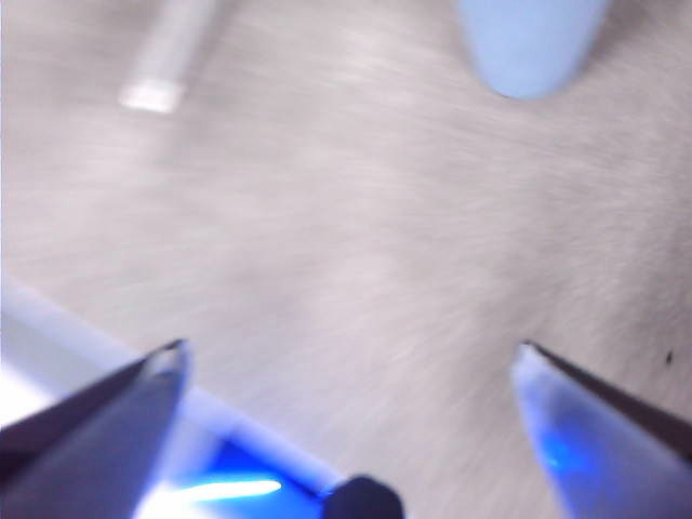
The actual distance between point (x=256, y=69) and point (x=612, y=187) is close to 23.9 cm.
Between point (x=617, y=111) and point (x=245, y=74), the one closer to the camera is point (x=617, y=111).
Of the two, point (x=171, y=29) and point (x=521, y=164), the one nearest the camera is point (x=521, y=164).
In this image, the depth of point (x=580, y=69) is roughly 27.9 cm.
